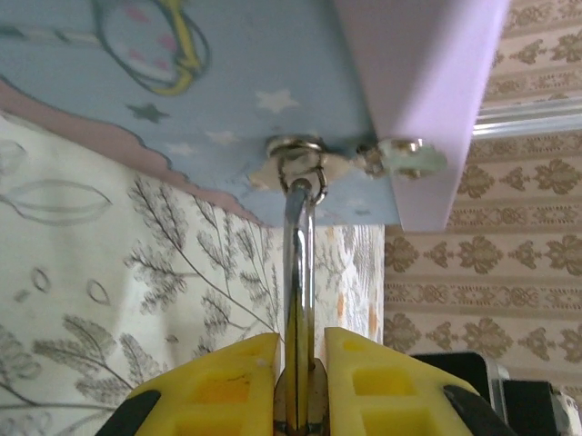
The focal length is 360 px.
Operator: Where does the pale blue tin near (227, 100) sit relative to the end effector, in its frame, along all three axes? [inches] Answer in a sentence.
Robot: The displacement from the fingertips to the pale blue tin near (227, 100) in the end-effector frame is 0.5 inches to the left, 2.5 inches up and 0.5 inches back.
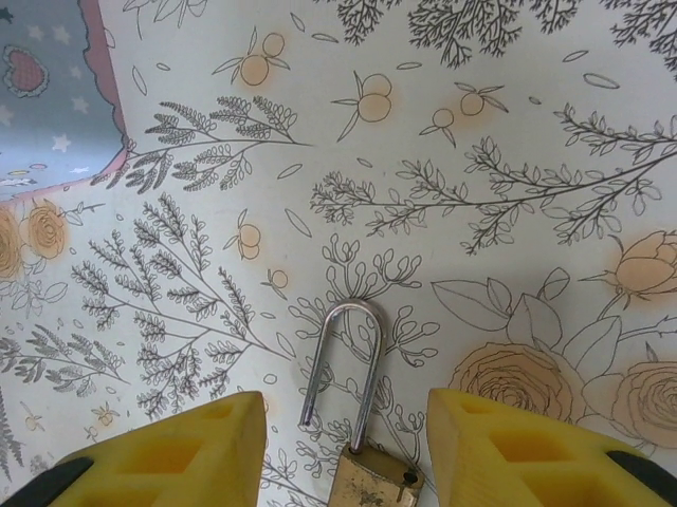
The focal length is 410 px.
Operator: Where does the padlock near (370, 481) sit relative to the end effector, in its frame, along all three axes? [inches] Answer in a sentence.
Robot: The displacement from the fingertips to the padlock near (370, 481) in the end-effector frame is 0.4 inches to the right, 2.3 inches down and 1.0 inches forward.
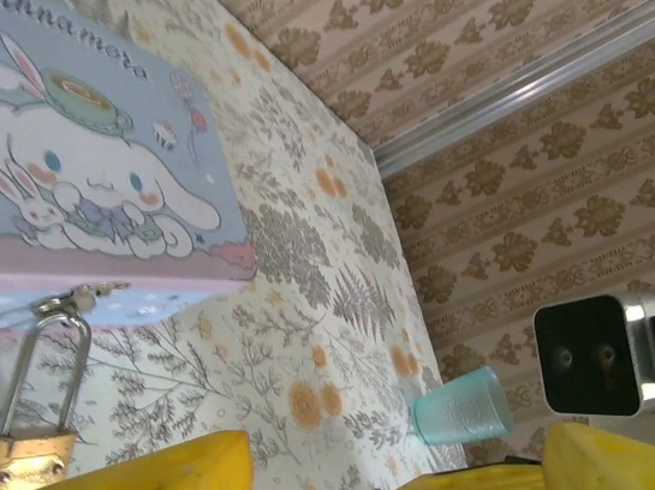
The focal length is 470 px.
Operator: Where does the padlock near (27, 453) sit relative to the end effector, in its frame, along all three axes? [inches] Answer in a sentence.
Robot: The displacement from the fingertips to the padlock near (27, 453) in the end-effector frame is 5.4 inches to the left, 2.5 inches down and 2.3 inches forward.
